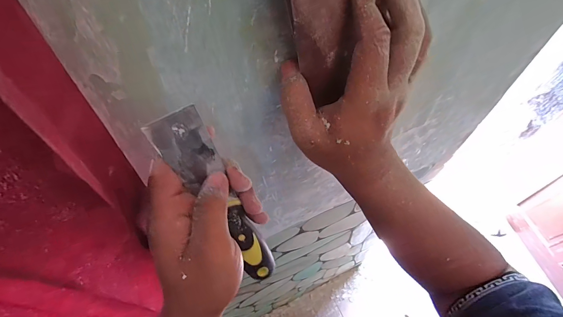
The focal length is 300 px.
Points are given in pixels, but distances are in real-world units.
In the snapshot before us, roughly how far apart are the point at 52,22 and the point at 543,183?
1.814m

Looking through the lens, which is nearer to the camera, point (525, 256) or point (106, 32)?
point (106, 32)

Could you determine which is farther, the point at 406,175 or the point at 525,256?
the point at 525,256

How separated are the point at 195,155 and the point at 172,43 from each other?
0.255ft

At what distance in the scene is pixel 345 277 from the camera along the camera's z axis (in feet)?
4.746

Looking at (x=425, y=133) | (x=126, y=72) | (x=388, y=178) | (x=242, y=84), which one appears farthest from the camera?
(x=425, y=133)

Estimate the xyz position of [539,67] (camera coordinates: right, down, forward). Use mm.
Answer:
(1064, -374, 1249)

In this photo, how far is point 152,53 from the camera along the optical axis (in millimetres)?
188

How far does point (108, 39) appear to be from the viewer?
17.1 centimetres

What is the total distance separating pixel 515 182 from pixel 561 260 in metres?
0.384

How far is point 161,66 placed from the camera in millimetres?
197

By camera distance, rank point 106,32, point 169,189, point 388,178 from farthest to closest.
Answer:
1. point 388,178
2. point 169,189
3. point 106,32

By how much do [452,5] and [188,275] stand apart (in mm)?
323

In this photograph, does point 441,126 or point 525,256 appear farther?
point 525,256

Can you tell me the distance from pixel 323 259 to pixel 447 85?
73.9 centimetres

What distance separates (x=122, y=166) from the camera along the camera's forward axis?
191mm

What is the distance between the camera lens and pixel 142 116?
22.1 centimetres

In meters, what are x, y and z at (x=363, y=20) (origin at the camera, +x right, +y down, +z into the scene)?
(0.053, -0.089, 0.196)

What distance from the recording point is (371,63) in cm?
20.0

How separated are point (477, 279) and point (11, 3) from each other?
40.3 centimetres

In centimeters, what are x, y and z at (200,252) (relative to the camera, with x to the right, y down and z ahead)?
(-5.2, 6.0, 19.3)

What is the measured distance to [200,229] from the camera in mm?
200

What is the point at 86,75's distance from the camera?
18.0 centimetres
